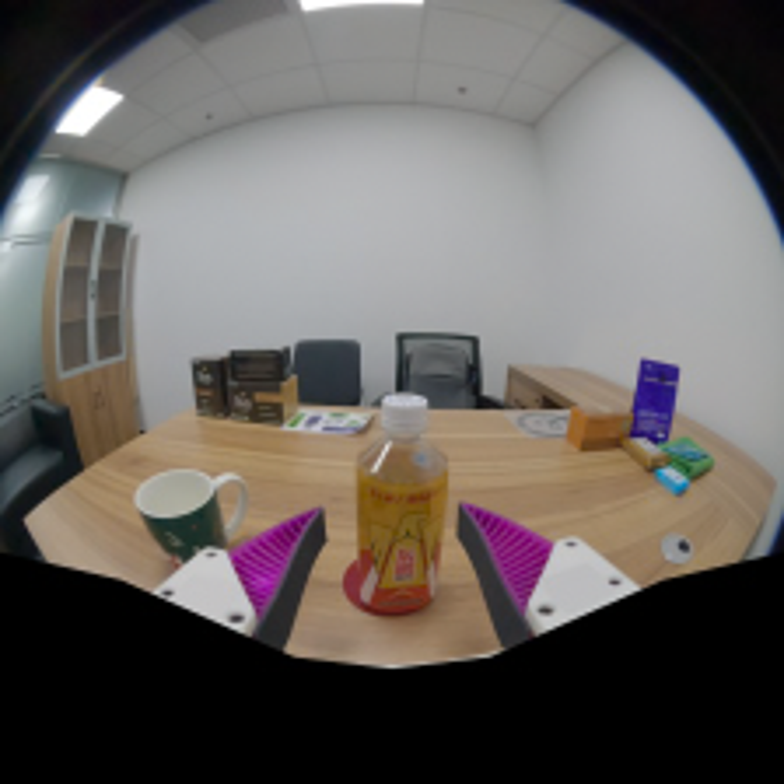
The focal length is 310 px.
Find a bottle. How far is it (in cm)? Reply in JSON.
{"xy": [400, 502], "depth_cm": 16.7}
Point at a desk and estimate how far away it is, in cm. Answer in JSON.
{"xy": [561, 474], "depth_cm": 44.4}
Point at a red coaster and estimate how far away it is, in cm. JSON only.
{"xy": [351, 586], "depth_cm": 22.9}
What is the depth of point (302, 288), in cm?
172.5
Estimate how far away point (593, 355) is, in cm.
138.0
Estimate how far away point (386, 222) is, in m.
1.641
